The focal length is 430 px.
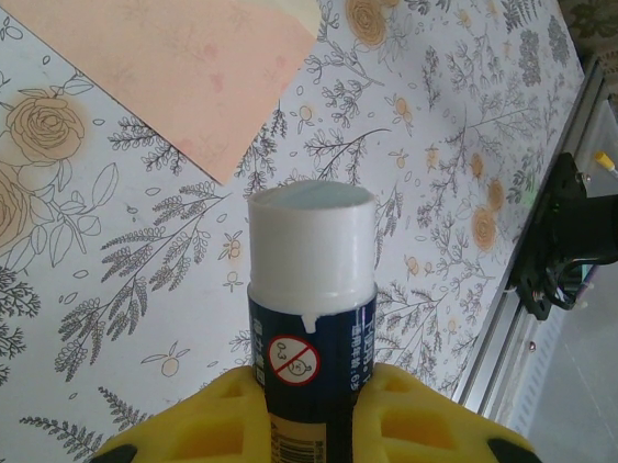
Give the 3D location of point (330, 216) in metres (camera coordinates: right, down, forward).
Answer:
(0.003, -0.002, 0.069)

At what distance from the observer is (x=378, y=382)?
0.273 feet

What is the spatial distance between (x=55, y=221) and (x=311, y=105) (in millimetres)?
156

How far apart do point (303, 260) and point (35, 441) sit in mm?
157

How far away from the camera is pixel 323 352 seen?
2.91 inches

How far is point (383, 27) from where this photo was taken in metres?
0.311

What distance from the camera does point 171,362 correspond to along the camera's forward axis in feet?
0.642

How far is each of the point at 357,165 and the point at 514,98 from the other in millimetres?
250

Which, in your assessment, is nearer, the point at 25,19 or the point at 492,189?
the point at 25,19

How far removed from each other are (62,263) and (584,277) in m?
0.522

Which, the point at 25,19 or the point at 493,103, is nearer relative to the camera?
the point at 25,19

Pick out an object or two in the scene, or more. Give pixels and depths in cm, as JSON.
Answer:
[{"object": "glue stick", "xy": [312, 292], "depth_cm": 7.1}]

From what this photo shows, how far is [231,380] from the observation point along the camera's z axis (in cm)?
8.5

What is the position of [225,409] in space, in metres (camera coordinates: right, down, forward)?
(-0.015, 0.031, 0.074)

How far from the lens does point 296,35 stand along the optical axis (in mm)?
256

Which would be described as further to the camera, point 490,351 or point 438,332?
point 490,351

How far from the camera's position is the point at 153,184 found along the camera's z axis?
197mm

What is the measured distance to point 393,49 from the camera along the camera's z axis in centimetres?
31.6
